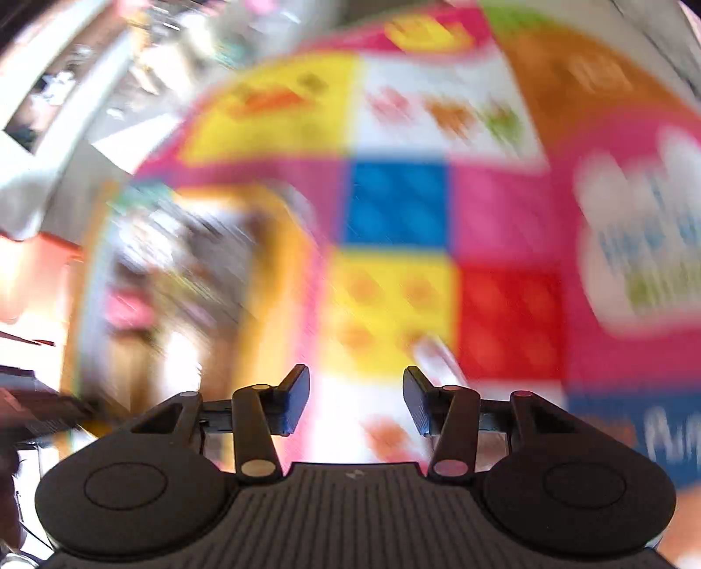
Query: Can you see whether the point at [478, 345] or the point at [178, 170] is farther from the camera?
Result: the point at [178, 170]
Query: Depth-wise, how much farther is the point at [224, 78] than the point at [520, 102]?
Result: 261 millimetres
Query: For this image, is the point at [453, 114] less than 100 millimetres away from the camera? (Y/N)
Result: N
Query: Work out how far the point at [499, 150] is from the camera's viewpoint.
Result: 255 millimetres
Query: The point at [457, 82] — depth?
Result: 293 millimetres
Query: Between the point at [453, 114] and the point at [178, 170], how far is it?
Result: 292 millimetres
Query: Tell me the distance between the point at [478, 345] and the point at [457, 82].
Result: 282 millimetres
